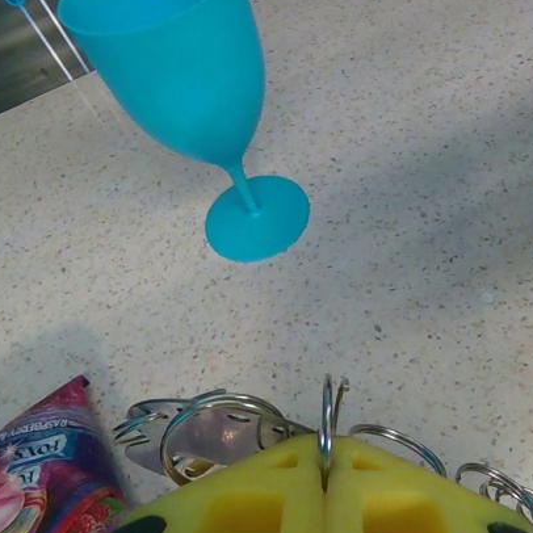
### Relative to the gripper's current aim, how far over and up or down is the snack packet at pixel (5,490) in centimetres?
15.9 centimetres to the left, 13.6 centimetres down.

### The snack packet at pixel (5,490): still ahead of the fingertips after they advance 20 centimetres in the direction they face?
No.

